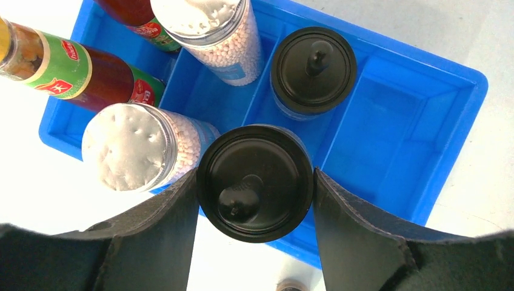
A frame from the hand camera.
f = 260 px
Operator: Which of the black-lidded jar at (313, 77) or the blue tray at (384, 142) is the shorter distance from the camera?
Robot: The black-lidded jar
Operator: Could you tell me whether the black-lidded jar at (313, 77) would fit into a gap 100 mm wide? Write 1 for yes and 0 for no.
Robot: 1
